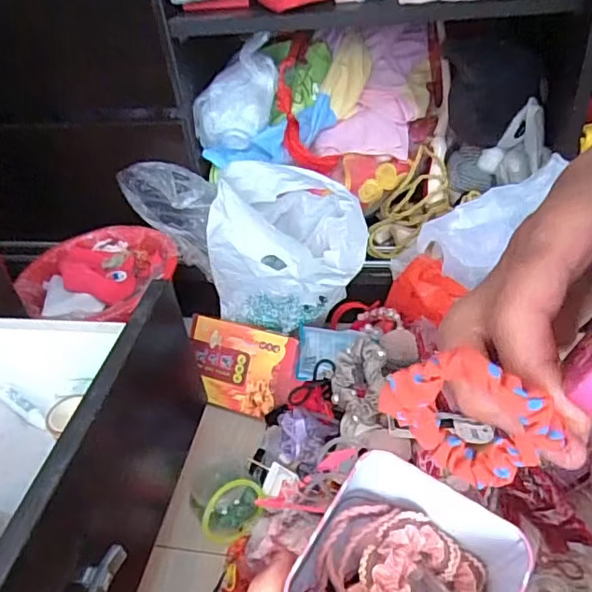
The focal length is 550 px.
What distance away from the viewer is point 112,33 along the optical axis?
0.670 meters

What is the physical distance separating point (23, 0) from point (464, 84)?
53.4cm

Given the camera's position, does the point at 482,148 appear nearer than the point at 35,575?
No

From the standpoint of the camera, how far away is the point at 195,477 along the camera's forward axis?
1.887ft

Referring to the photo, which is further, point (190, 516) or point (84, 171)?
point (84, 171)

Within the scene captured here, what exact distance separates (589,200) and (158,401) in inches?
19.10

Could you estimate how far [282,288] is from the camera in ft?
2.098

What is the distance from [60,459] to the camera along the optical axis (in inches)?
12.60

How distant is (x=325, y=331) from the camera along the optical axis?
64.2 cm

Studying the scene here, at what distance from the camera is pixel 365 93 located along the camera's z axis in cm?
76.9

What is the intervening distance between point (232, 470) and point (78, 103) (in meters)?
0.513

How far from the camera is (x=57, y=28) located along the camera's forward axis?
67.6cm

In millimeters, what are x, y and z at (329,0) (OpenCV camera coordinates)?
(37, -330, 622)

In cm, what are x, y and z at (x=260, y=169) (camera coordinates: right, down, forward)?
(-3.9, -14.2, 62.3)

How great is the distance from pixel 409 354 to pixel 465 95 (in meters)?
0.337

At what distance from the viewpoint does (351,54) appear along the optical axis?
2.482ft

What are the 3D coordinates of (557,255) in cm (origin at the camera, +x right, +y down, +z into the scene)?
(9.1, -1.4, 19.1)

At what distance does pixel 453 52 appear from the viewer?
65.0cm

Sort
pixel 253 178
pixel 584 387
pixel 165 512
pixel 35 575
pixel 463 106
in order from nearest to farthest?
pixel 584 387 → pixel 35 575 → pixel 165 512 → pixel 253 178 → pixel 463 106

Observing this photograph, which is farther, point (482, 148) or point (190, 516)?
point (482, 148)

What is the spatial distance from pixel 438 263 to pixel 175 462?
1.208 feet

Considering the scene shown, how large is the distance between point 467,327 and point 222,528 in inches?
17.03

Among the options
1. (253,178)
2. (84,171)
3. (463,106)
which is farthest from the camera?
(84,171)
